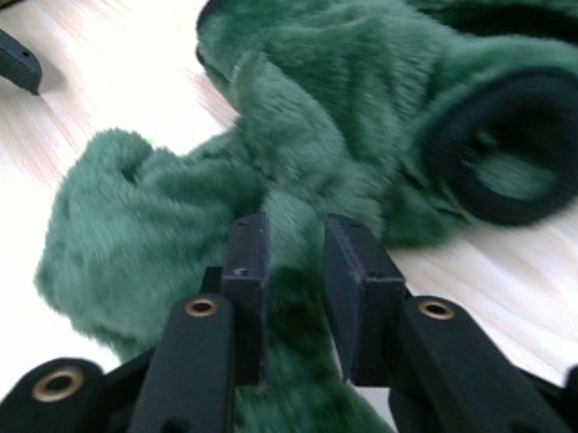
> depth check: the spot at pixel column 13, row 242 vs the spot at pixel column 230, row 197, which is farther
the spot at pixel column 13, row 242
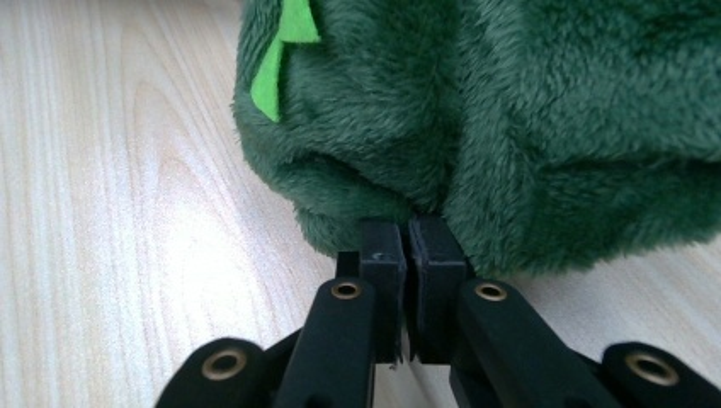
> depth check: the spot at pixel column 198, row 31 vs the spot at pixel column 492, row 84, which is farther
the spot at pixel column 198, row 31
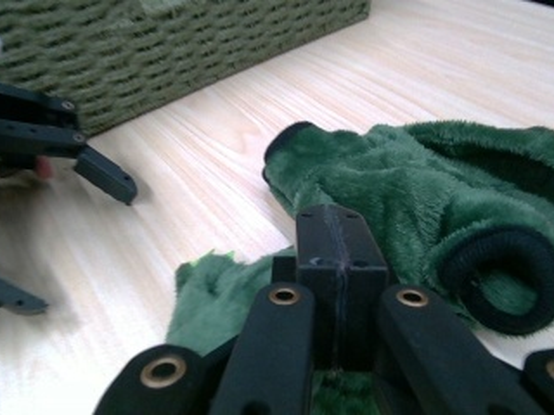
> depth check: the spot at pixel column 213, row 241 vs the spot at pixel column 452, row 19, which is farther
the spot at pixel column 452, row 19
